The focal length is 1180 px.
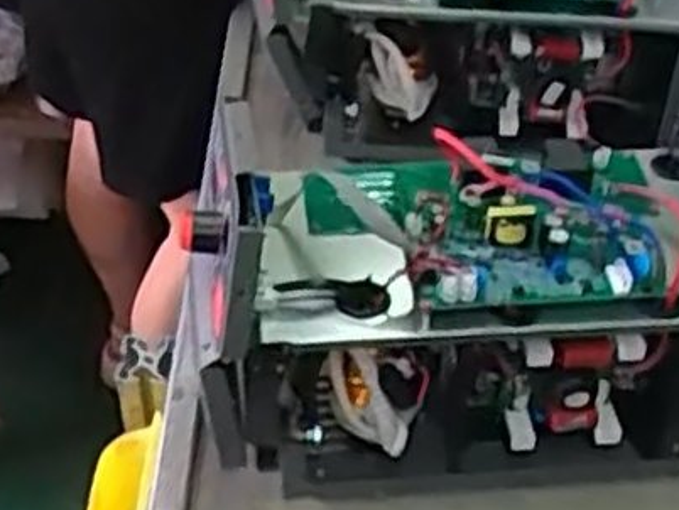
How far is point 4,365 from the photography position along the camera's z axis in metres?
1.76

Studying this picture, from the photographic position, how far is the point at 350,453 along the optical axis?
2.404 feet

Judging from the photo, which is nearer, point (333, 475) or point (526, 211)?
point (526, 211)

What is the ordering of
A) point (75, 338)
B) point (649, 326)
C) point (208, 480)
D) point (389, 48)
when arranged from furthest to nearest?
point (75, 338) > point (389, 48) > point (208, 480) > point (649, 326)

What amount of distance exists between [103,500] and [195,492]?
154mm

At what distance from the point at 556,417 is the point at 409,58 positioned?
0.31 metres

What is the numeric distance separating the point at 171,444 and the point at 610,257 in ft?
1.03

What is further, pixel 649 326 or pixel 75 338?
pixel 75 338

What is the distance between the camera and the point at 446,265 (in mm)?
621

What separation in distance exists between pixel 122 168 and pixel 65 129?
422 mm

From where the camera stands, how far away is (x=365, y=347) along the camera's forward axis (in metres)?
0.66

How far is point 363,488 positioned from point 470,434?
77mm

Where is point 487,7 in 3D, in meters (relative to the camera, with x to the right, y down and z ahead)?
(0.106, -0.177, 0.840)

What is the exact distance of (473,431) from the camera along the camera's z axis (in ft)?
2.45

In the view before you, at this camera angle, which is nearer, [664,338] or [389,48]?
[664,338]

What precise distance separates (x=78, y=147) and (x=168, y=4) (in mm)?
486

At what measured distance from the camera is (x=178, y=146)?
1.18 meters

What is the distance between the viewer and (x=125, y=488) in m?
0.84

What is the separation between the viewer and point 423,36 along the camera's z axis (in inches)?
34.83

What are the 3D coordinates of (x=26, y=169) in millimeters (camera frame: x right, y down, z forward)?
(-471, -128, 1758)

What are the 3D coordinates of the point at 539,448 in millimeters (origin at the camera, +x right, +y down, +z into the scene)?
(121, 117, 728)

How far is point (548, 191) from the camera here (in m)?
0.65

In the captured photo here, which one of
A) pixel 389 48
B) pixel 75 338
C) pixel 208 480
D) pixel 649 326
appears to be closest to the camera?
pixel 649 326
